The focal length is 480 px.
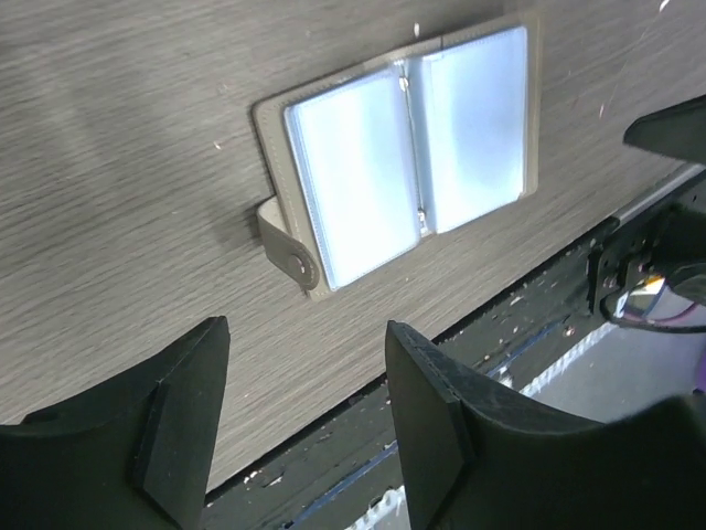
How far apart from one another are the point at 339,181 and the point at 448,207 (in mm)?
73

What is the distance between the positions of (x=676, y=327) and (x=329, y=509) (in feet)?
1.377

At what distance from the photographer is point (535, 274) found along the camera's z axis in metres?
0.380

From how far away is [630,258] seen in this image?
1.428 ft

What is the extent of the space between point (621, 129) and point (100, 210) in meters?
0.369

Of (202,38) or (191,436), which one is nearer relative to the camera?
(191,436)

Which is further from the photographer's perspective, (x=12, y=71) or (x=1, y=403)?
(x=1, y=403)

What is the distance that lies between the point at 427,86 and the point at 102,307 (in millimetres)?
176

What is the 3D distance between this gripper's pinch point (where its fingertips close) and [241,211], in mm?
82

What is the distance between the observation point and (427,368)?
10.1cm

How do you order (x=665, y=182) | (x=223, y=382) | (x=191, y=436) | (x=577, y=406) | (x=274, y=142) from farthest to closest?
(x=577, y=406) → (x=665, y=182) → (x=274, y=142) → (x=223, y=382) → (x=191, y=436)

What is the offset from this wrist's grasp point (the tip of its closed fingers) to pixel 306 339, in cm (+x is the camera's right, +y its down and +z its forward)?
(-1.0, 2.2, 11.1)

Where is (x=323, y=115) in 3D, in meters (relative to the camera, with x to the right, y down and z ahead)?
(-0.013, -0.065, 0.207)

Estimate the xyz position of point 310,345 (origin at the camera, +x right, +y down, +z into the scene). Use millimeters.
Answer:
(-24, 44, 263)

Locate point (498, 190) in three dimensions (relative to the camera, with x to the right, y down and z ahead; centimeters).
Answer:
(7.9, -4.1, 27.0)

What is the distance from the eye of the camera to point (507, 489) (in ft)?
0.194

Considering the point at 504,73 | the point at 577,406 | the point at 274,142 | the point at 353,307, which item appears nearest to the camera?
the point at 274,142

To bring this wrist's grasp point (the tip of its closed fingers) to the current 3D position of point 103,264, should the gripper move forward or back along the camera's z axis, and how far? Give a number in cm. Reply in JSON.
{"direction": "forward", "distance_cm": 3.3}

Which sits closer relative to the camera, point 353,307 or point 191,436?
point 191,436

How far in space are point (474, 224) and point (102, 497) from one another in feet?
0.920

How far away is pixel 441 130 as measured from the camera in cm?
24.1

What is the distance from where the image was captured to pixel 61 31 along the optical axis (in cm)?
14.8

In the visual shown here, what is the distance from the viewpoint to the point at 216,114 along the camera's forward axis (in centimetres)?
18.8

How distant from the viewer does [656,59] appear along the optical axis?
14.50 inches

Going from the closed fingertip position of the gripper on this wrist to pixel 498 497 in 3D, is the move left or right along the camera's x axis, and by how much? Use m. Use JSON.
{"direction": "right", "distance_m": 0.034}

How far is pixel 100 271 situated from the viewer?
18.1cm

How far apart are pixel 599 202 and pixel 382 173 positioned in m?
0.241
